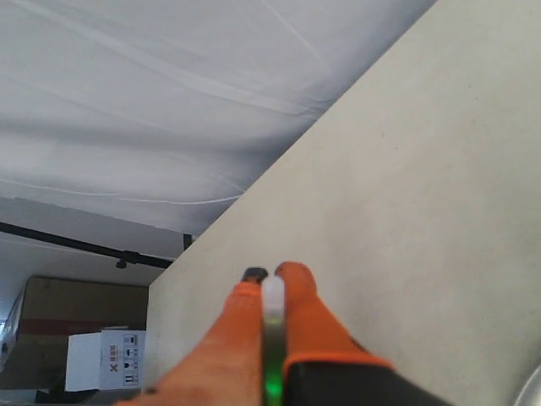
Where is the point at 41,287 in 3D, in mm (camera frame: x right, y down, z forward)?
(-864, 385, 1601)

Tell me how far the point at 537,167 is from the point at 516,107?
0.060 m

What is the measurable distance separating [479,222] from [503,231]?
0.022 meters

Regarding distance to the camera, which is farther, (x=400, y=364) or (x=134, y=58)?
(x=134, y=58)

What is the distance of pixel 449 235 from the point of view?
0.387 metres

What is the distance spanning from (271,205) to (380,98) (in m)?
0.237

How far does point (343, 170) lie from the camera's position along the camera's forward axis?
533mm

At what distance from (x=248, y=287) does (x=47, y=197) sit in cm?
78.2

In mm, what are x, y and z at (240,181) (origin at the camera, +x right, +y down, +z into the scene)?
(-54, -9, 794)

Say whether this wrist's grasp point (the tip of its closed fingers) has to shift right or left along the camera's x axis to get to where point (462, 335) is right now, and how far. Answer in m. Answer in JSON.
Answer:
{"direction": "right", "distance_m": 0.161}

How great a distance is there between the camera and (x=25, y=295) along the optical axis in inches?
61.32

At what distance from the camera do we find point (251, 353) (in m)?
0.075

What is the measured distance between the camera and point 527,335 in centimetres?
31.3

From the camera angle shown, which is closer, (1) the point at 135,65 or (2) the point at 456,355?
(2) the point at 456,355

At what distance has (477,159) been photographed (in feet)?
1.261

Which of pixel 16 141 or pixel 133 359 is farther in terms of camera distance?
pixel 133 359

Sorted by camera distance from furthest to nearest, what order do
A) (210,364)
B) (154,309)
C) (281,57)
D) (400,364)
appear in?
1. (154,309)
2. (281,57)
3. (400,364)
4. (210,364)

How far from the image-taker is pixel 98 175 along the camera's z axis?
28.96 inches

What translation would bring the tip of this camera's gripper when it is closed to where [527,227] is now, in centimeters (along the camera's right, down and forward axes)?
(20.3, 0.0, 21.2)

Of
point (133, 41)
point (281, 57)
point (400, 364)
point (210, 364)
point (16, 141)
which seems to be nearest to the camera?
point (210, 364)

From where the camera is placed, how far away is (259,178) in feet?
2.327

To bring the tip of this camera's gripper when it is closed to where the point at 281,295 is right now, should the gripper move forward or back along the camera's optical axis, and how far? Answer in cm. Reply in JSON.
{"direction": "back", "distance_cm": 2.1}

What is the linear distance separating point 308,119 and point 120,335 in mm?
1263

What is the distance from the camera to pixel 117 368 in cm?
150.2

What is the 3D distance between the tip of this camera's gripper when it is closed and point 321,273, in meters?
0.407

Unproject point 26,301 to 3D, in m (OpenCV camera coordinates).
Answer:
(-0.891, 0.425, 1.547)

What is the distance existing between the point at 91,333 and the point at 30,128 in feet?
3.525
